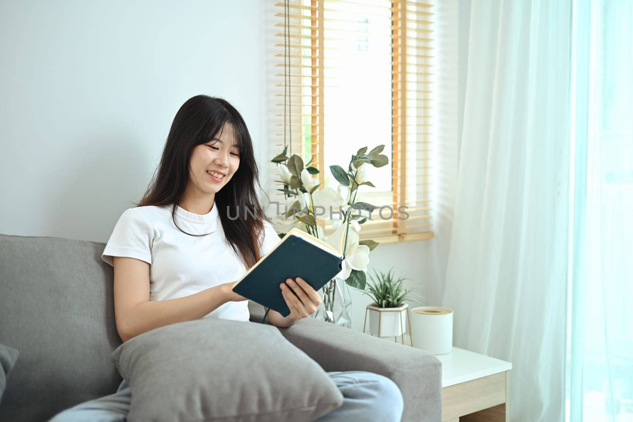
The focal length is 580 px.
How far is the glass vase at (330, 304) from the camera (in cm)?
205.9
